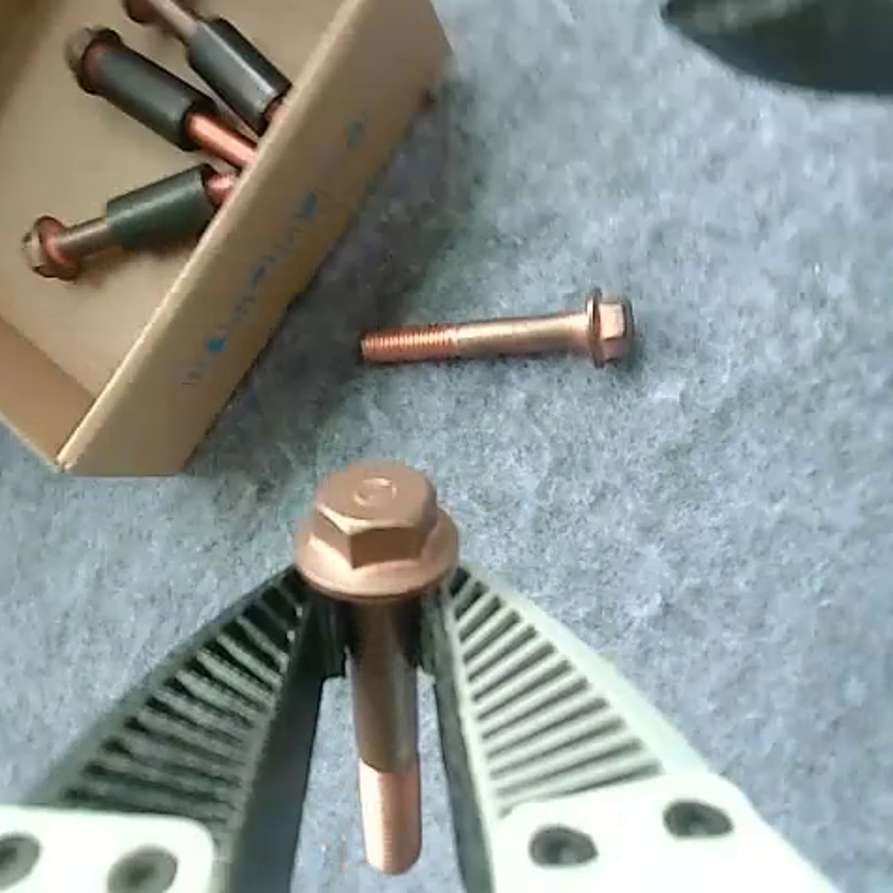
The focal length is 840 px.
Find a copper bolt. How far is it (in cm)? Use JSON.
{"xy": [601, 331], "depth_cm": 21.1}
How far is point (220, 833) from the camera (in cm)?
7.6
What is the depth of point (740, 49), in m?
0.124
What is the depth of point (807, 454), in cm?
20.8
